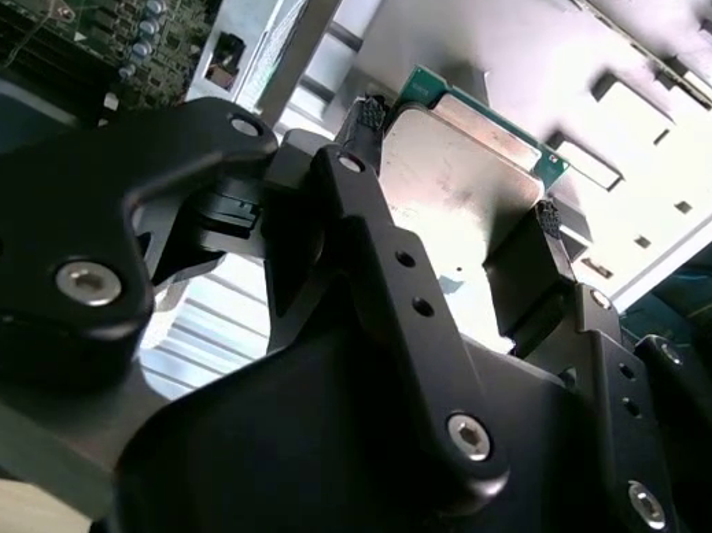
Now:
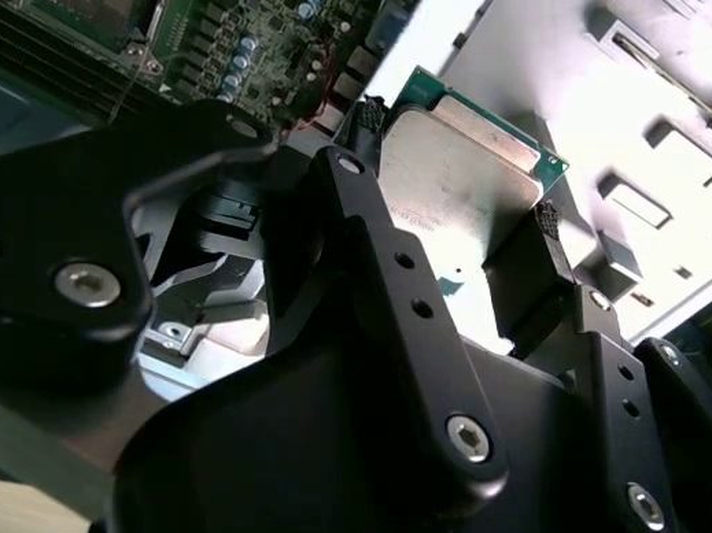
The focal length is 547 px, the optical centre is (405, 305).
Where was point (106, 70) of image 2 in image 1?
[13, 15]
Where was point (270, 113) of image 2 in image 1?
[192, 63]
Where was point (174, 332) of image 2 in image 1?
hidden
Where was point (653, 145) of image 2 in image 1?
[598, 99]
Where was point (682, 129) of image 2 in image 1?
[628, 81]
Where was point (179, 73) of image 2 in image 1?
[92, 20]
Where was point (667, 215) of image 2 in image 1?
[618, 176]
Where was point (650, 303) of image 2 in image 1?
[610, 274]
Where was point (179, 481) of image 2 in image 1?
on the gripper
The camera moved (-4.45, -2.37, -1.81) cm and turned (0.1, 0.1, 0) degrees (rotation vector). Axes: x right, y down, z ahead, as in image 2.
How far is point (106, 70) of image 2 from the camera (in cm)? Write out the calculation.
Match in image 1: (13, 15)
Lens distortion: small
With the camera's turn undone = (13, 15) rotated by (-0.1, -0.1, 0) degrees = (12, 16)
Shift in x = 12 - 106 = -94 px
Pixels from centre = 12 - 405 = -393 px
Depth = (focal length · move right - pixels from centre · move ahead) / shift = (547 · (-4.45) - (-393) · (-1.81)) / (-94) = (-2434.15 - 711.33) / (-94) = -3145.48 / (-94) = 33.5 cm
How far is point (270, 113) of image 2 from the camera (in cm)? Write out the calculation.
Match in image 1: (192, 63)
Lens distortion: small
With the camera's turn undone = (192, 63) rotated by (-0.1, -0.1, 0) degrees = (191, 64)
Shift in x = 191 - 270 = -79 px
Pixels from centre = 191 - 405 = -214 px
Depth = (focal length · move right - pixels from centre · move ahead) / shift = (547 · (-4.45) - (-214) · (-1.81)) / (-79) = (-2434.15 - 387.34) / (-79) = -2821.49 / (-79) = 35.7 cm
